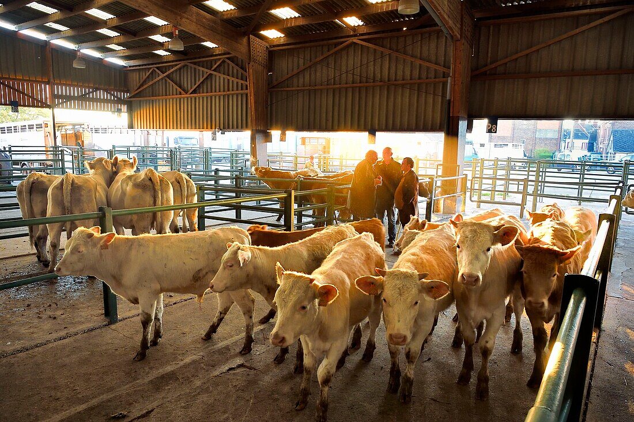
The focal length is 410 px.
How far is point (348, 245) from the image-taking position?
3994mm

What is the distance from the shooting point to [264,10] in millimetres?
12633

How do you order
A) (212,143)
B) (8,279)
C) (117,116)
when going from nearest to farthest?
(8,279), (117,116), (212,143)

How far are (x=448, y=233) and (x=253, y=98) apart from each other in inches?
507

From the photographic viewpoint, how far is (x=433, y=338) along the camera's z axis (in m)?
4.28

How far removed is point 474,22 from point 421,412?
12260 mm

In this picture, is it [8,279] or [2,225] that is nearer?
[2,225]

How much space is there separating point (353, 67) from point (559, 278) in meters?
12.6

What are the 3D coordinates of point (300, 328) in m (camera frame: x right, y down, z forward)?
(-0.11, 0.79, 2.73)

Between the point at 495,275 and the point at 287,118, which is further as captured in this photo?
the point at 287,118

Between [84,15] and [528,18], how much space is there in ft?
50.8

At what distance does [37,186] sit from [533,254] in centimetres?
732

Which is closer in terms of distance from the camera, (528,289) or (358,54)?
(528,289)

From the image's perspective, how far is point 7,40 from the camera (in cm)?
1700

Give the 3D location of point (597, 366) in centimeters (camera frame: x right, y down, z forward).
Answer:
(257, 143, 371)

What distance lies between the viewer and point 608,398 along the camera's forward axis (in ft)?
10.6

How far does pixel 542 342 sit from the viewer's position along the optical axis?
3.44 m

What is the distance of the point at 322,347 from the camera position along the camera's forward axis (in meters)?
3.00

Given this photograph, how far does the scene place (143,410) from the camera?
296 cm

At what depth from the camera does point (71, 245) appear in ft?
12.5

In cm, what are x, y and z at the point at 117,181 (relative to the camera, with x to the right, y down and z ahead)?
(-353, -53, 717)

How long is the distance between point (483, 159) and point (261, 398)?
12.0 meters

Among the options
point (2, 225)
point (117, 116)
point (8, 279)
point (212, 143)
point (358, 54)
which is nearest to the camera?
point (2, 225)
